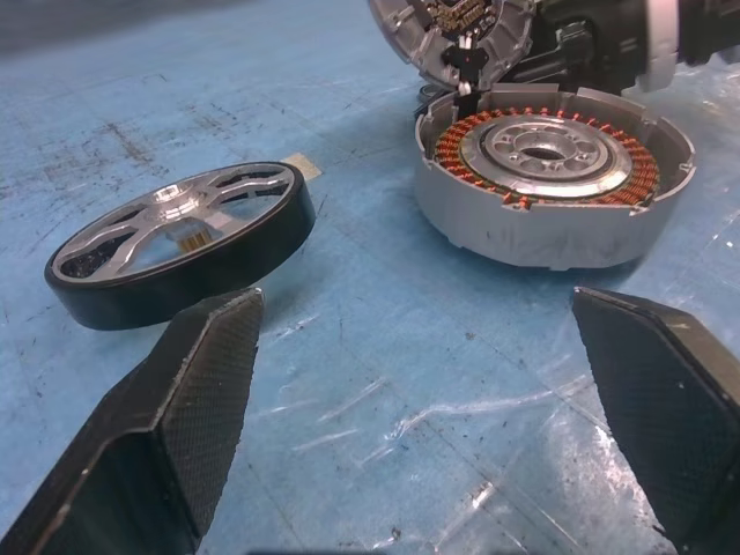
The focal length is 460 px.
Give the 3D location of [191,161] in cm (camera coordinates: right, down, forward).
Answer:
(-8.7, -5.8, 22.2)

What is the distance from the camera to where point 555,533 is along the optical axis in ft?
0.324

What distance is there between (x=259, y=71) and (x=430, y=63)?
0.166 m

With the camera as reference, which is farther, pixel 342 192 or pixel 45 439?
pixel 342 192

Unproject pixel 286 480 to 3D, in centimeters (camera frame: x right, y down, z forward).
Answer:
(-2.0, 4.9, 11.0)

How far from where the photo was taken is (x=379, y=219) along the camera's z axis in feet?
0.602

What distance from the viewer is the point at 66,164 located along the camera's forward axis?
22.5cm

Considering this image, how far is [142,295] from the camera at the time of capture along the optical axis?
11.7cm

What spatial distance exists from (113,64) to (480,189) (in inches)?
12.11

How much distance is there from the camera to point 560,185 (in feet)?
0.489

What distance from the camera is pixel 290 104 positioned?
0.862 ft

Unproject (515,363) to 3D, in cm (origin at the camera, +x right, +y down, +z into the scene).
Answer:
(4.1, 2.4, 13.1)

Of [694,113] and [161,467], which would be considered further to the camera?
[694,113]

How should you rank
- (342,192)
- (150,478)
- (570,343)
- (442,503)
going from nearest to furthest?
1. (150,478)
2. (442,503)
3. (570,343)
4. (342,192)

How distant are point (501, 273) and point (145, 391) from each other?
123 mm

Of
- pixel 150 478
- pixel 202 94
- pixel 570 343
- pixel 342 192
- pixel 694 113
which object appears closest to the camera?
pixel 150 478

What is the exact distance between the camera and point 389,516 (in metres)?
0.103

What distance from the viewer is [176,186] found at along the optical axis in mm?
154

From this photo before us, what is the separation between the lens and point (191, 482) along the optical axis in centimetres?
6.7

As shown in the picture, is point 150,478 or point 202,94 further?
point 202,94

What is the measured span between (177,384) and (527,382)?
9.5cm

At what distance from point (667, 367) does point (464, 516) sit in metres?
0.056

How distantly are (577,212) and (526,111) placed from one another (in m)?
0.077
